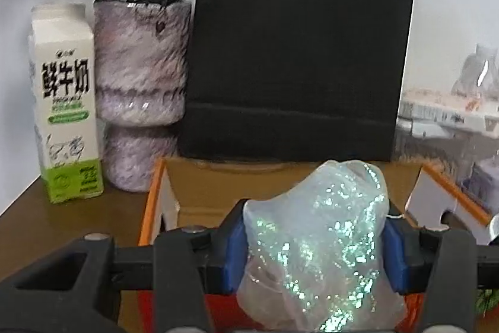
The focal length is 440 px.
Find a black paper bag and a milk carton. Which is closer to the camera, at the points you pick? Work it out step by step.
Black paper bag: pixel (300, 30), depth: about 51.2 cm
Milk carton: pixel (63, 41), depth: about 44.2 cm
Depths: 44.2 < 51.2
Closer: milk carton
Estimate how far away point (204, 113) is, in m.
0.522
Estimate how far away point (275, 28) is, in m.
0.509
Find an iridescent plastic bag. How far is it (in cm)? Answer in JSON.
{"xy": [313, 274], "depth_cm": 11.8}
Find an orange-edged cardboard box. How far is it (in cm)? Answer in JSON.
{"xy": [188, 191], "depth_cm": 49.9}
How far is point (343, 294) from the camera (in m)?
0.116
